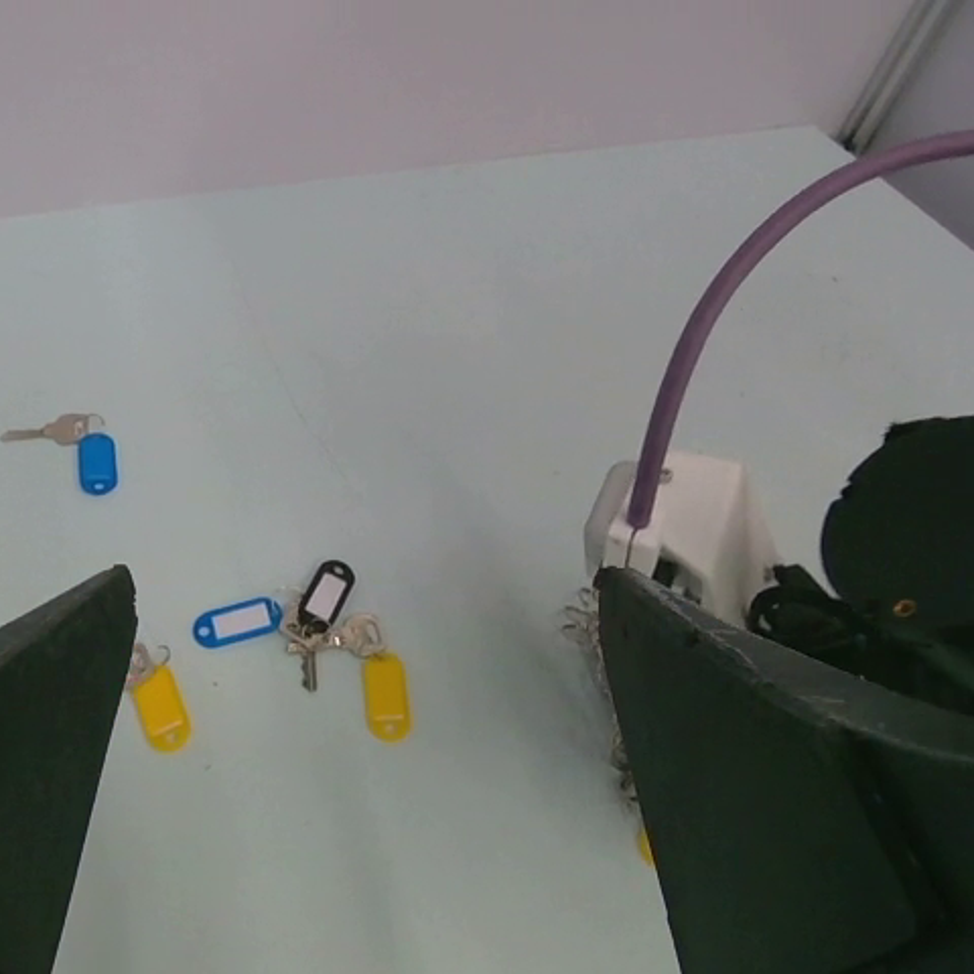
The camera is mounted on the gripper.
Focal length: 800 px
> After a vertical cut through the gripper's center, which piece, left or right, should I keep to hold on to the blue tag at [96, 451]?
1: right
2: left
2: left
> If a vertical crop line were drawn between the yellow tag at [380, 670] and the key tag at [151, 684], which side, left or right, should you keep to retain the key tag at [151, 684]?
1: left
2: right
1: left
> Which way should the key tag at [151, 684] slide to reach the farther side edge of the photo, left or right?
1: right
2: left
1: right
